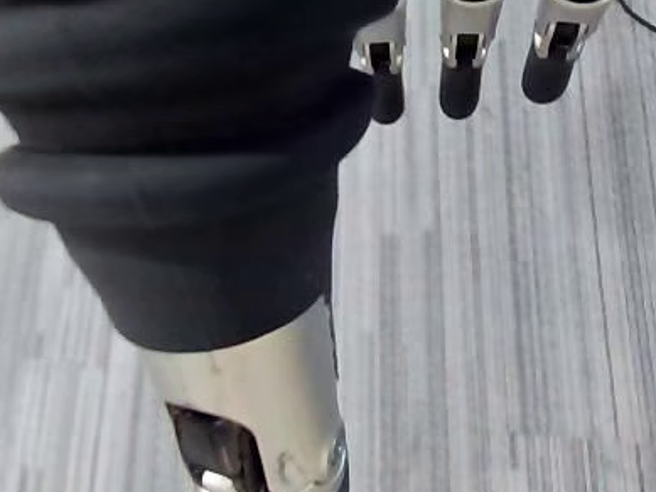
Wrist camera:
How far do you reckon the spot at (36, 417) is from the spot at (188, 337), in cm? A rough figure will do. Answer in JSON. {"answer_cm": 146}
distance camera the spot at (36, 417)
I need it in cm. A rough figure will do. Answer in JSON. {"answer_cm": 132}
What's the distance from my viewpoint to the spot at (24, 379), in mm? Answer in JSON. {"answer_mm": 1402}
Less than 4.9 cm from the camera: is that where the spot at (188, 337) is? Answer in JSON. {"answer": false}
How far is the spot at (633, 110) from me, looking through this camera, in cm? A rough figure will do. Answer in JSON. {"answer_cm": 58}
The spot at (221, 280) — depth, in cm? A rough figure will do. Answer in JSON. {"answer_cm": 8}
